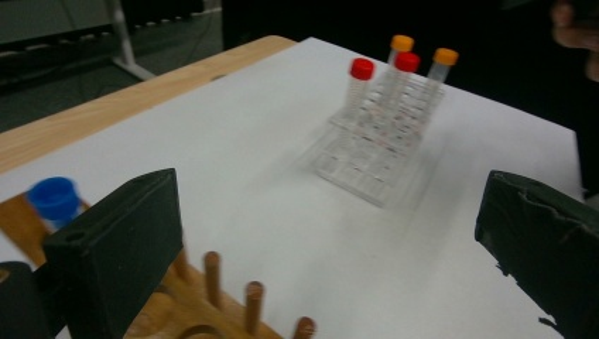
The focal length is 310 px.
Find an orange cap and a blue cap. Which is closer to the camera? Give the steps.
Orange cap: pixel (445, 55), depth ≈ 32.6 cm
Blue cap: pixel (52, 197), depth ≈ 12.7 cm
Depths: 12.7 < 32.6
Closer: blue cap
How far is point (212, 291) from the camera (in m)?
0.184
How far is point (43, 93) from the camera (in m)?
1.440
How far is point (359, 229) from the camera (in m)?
0.288
